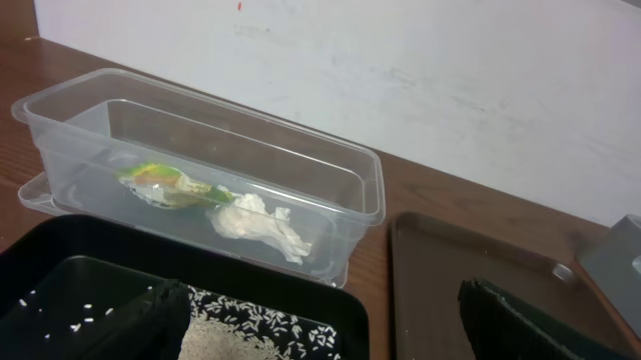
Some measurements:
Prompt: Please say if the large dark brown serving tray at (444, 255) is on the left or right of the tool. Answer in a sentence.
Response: The lateral correction needed for the large dark brown serving tray at (444, 255) is to the right.

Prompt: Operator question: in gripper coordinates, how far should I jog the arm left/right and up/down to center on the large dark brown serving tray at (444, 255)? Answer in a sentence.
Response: The in-plane displacement from the gripper axis to the large dark brown serving tray at (444, 255) amounts to 15.8 cm to the right and 20.3 cm down.

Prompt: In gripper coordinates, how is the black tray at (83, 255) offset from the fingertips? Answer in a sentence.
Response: Using the gripper's own axes, the move from the fingertips to the black tray at (83, 255) is 20.2 cm to the left, 10.5 cm down and 14.5 cm forward.

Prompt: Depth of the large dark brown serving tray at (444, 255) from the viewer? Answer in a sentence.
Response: Looking through the camera, the large dark brown serving tray at (444, 255) is about 42.3 cm away.

